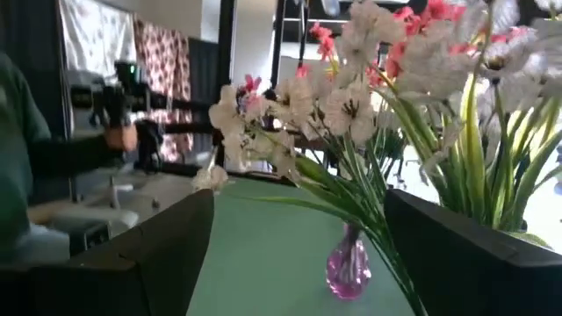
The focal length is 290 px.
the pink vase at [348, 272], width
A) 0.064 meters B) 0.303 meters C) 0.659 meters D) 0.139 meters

A) 0.064 meters

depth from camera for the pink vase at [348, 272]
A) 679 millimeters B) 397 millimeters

B) 397 millimeters

